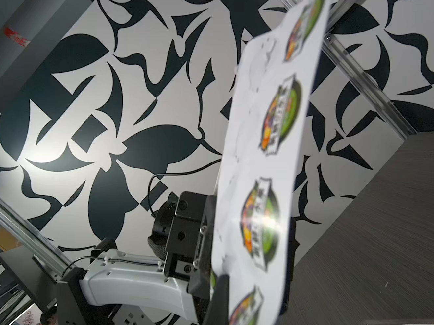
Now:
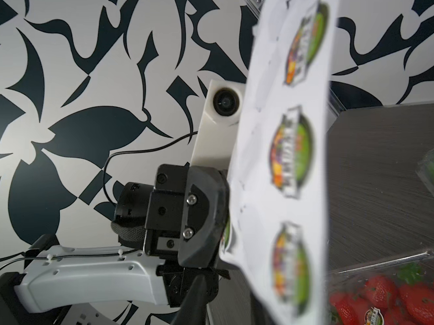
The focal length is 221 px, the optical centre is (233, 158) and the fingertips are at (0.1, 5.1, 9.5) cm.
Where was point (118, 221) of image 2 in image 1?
[154, 237]
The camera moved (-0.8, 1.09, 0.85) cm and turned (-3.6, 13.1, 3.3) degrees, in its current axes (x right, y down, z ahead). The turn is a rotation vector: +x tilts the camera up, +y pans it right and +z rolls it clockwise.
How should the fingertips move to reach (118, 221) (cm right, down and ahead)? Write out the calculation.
Match in image 1: (154, 237)
Lens distortion: small, but non-square pixels can throw off triangulation
Estimated depth: about 21.9 cm
Right of the camera: about -11.3 cm
Down from the camera: about 5.8 cm
Offset = (right, down, depth) - fingertips = (-11.3, 5.8, 21.9) - (0.1, 5.1, 9.5) = (-11.4, 0.7, 12.4) cm
Would closing now pinch that exact spot? no
